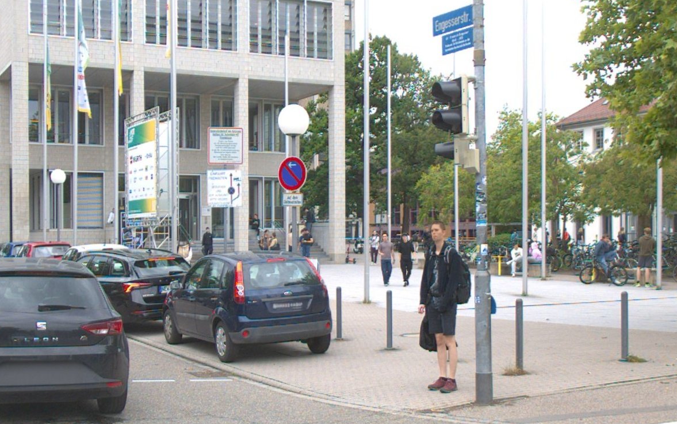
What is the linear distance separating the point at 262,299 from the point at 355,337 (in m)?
3.18

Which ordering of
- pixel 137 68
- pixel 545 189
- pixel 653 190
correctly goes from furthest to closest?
pixel 137 68
pixel 545 189
pixel 653 190

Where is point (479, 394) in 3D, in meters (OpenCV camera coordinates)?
(1.49, 1.83, 9.86)

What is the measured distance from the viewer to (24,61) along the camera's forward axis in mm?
41402

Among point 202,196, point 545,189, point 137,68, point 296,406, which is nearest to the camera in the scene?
point 296,406

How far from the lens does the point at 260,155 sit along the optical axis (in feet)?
174

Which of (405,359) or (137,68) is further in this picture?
(137,68)

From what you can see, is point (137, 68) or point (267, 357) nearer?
point (267, 357)

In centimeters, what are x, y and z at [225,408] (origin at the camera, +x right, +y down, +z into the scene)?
(-113, 187, 918)

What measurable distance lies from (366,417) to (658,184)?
29.4 metres

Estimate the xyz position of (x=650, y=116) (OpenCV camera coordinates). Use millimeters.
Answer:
(4610, -1345, 14158)

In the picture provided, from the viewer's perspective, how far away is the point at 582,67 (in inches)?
634

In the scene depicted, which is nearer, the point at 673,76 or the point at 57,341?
the point at 57,341

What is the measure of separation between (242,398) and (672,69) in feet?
26.1

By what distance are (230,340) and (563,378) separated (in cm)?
453

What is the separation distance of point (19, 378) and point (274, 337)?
5512 millimetres

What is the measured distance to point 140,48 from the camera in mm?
44038

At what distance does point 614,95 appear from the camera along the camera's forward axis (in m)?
15.9

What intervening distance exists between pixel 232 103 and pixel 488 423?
45.3m

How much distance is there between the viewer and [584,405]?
9.21m

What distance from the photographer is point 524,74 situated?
27.8 meters

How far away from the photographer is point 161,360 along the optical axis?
1340 cm

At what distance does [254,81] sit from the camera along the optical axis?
154 feet
